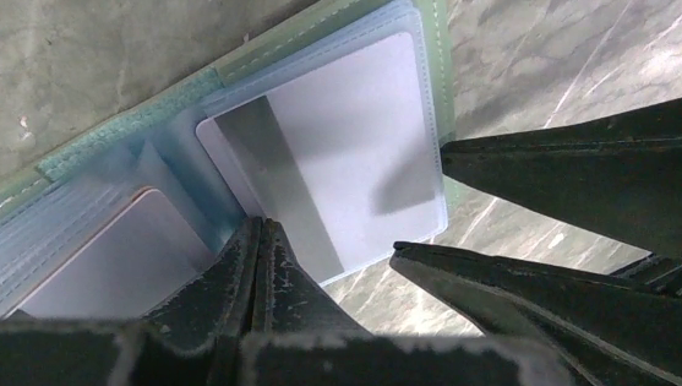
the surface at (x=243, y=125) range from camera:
124 millimetres
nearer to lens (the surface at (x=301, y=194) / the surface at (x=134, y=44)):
the surface at (x=134, y=44)
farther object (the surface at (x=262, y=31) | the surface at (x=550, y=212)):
the surface at (x=550, y=212)
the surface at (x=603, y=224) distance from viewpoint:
151 millimetres
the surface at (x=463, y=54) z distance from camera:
157 millimetres
